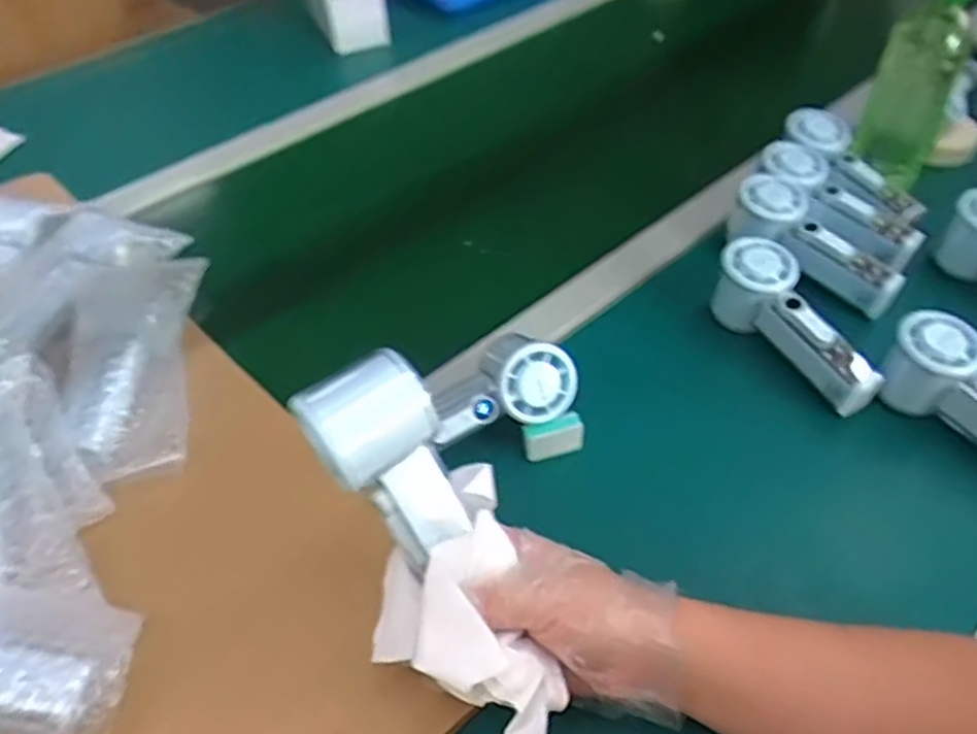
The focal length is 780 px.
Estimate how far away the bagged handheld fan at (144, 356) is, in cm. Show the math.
Edge pixels: (138, 265), (114, 481)
Actual size ≈ 16.7 cm
Apparent size = √((138 − 114)² + (481 − 265)²) = 217 px
Depth = focal length × actual size ÷ apparent size = 780 × 16.7 ÷ 217 = 60.0 cm
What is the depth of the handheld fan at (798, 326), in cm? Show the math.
Edge pixels: (719, 257), (883, 383)
Actual size ≈ 16.3 cm
Apparent size = √((883 − 719)² + (383 − 257)²) = 207 px
Depth = focal length × actual size ÷ apparent size = 780 × 16.3 ÷ 207 = 61.4 cm
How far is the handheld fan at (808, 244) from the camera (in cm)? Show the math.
Edge pixels: (735, 198), (902, 288)
Actual size ≈ 16.4 cm
Apparent size = √((902 − 735)² + (288 − 198)²) = 190 px
Depth = focal length × actual size ÷ apparent size = 780 × 16.4 ÷ 190 = 67.3 cm
